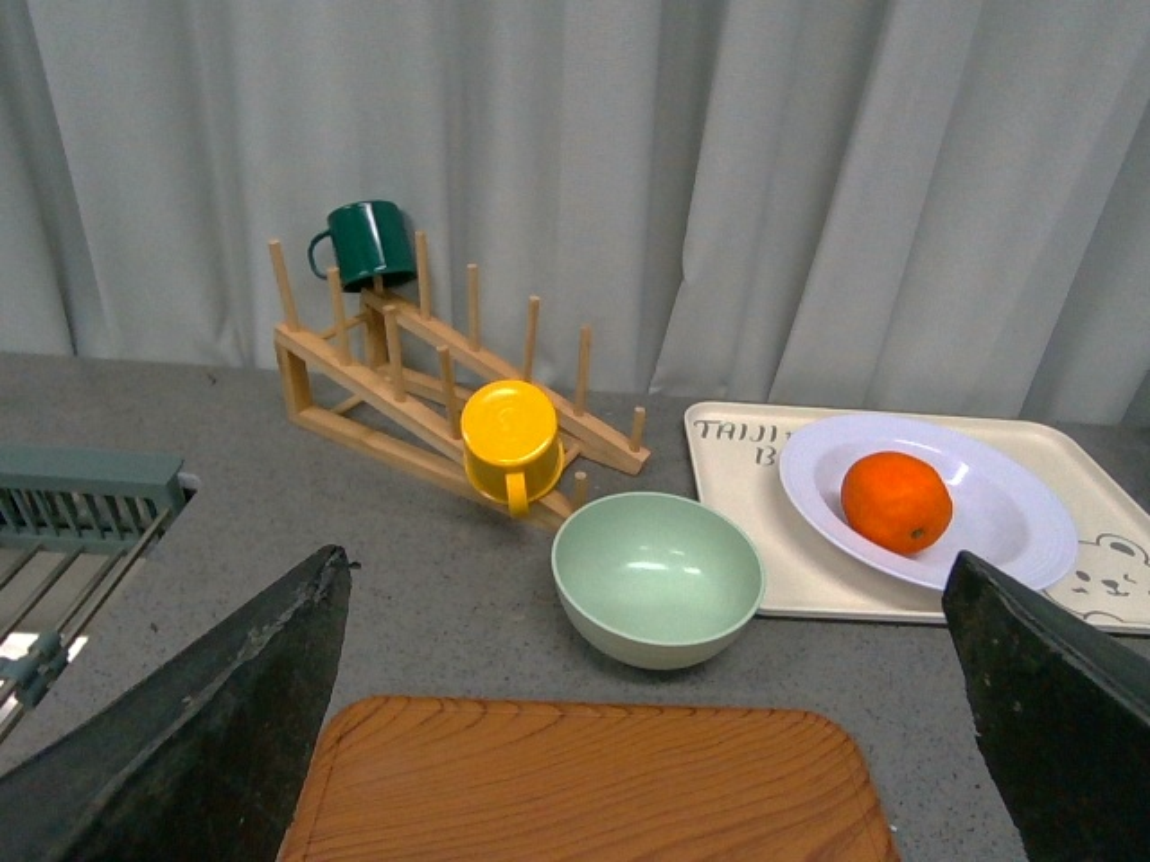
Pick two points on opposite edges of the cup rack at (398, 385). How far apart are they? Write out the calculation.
Physical size ≈ 16.7 cm
Opposite edges: (406, 471), (479, 302)
Size in the image = √((479 − 406)² + (471 − 302)²) = 184 px
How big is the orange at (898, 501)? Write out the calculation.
Physical size ≈ 7.9 cm
Opposite edges: (849, 469), (941, 530)
Size in the image = √((941 − 849)² + (530 − 469)²) = 110 px
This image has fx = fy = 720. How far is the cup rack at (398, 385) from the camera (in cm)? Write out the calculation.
Depth = focal length × physical size ÷ size in the image = 720 × 16.7 ÷ 184 = 65.3 cm
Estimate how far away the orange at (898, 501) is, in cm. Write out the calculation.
Depth = focal length × physical size ÷ size in the image = 720 × 7.9 ÷ 110 = 51.7 cm
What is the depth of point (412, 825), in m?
0.356
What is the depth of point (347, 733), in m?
0.397
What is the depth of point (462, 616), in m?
0.487
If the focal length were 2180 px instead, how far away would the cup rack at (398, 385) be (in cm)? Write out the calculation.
Depth = focal length × physical size ÷ size in the image = 2180 × 16.7 ÷ 184 = 197.9 cm
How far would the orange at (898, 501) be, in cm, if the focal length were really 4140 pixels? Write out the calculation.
Depth = focal length × physical size ÷ size in the image = 4140 × 7.9 ÷ 110 = 297.3 cm
